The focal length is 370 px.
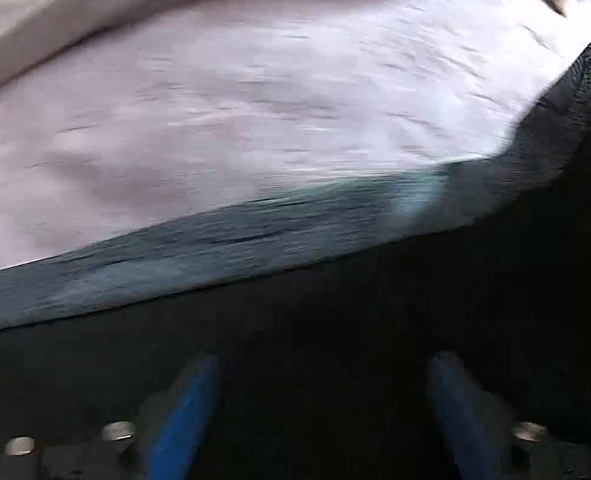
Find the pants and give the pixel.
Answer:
[379,390]

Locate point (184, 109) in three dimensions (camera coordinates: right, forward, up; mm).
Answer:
(-63, 192, 73)

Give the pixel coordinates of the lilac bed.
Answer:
[232, 104]

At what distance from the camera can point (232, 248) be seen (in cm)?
17.9

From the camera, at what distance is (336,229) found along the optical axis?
7.26 inches

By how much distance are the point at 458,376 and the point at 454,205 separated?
114 millimetres

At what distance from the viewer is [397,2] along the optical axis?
219 millimetres

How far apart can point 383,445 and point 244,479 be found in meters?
0.054

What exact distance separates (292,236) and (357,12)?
164 millimetres

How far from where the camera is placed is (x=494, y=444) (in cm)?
7.3

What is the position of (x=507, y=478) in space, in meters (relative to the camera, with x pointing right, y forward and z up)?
(0.048, 0.061, -0.055)

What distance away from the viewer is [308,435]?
0.414 feet

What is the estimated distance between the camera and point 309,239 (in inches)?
7.21

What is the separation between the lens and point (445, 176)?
193mm

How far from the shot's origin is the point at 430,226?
0.629ft
